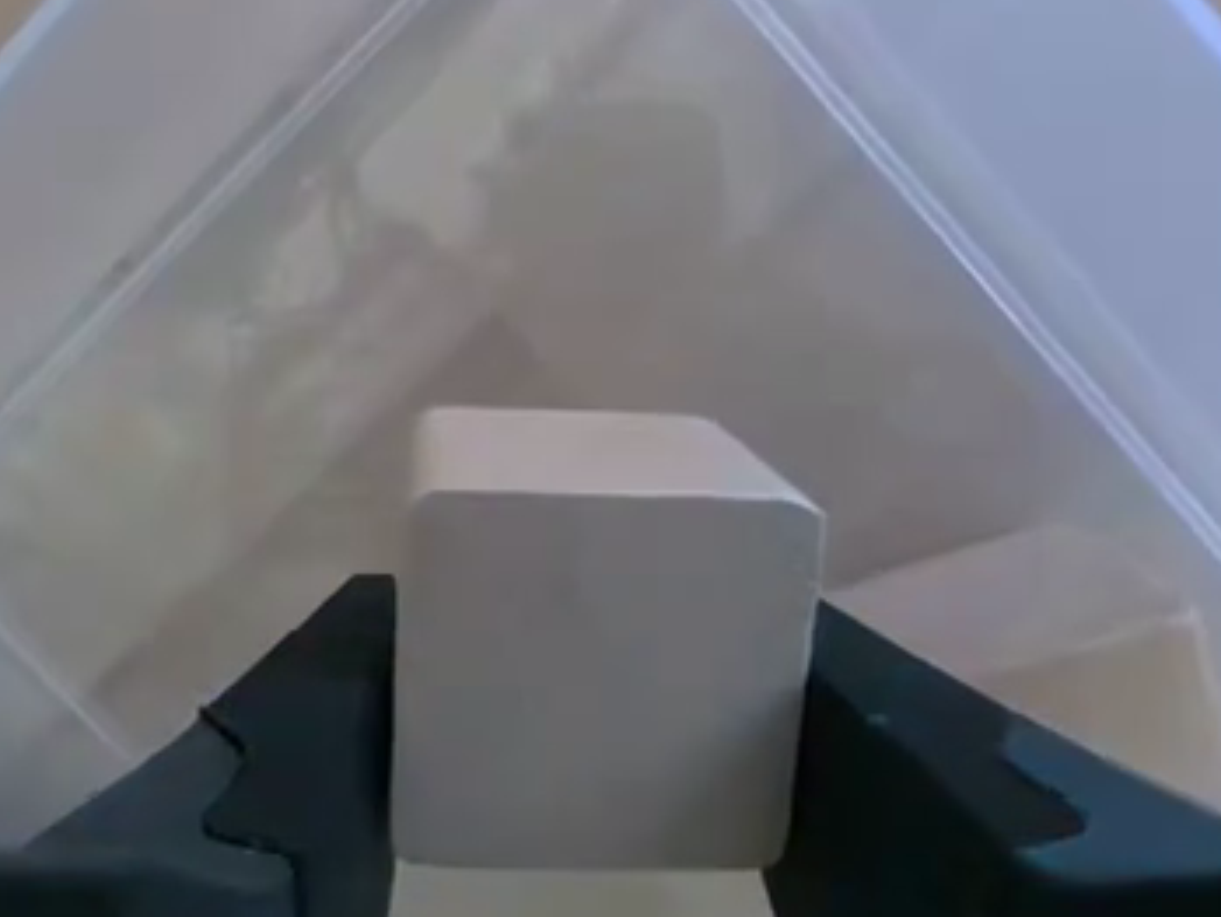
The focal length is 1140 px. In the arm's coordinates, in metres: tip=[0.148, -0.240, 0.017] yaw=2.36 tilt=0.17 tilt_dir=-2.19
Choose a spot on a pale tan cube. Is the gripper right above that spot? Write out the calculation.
Pale tan cube: at (593, 631)
Going straight down, the gripper lands at: (549, 630)
Offset right in the image ≈ 0.001 m
Offset up in the image ≈ 0.012 m
Image right, in the arm's axes = (cos(yaw), sin(yaw)) = (cos(2.36), sin(2.36)) = (-0.710, 0.704)
Image up, in the arm's axes = (-sin(yaw), cos(yaw)) = (-0.704, -0.710)
Move = offset right × image right + offset up × image up = 0.001 × (-0.710, 0.704) + 0.012 × (-0.704, -0.710) = (-0.009, -0.008) m
New position = tip + move = (0.148, -0.240) + (-0.009, -0.008) = (0.139, -0.248) m
Distance to move = √((-0.009)² + (-0.008)²) = 0.012 m
Lined up (within 0.02 m)? 0.012 < 0.02, so yes
